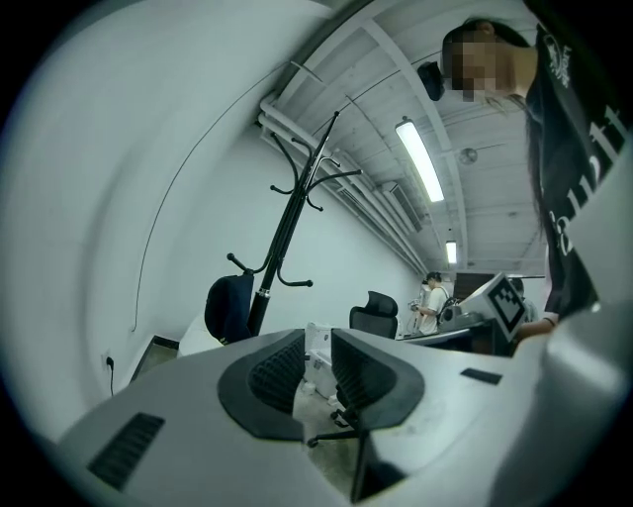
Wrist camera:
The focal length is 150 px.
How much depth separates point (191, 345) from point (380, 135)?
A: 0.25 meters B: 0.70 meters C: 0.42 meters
B
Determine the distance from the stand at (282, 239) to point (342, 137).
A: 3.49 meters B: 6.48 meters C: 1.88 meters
C
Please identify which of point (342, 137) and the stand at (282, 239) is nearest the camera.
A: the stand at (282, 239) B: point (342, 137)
A
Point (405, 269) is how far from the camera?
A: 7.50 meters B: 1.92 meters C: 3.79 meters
C
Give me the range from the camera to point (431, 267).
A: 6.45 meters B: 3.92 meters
B
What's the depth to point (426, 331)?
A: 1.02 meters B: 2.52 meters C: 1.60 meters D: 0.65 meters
C
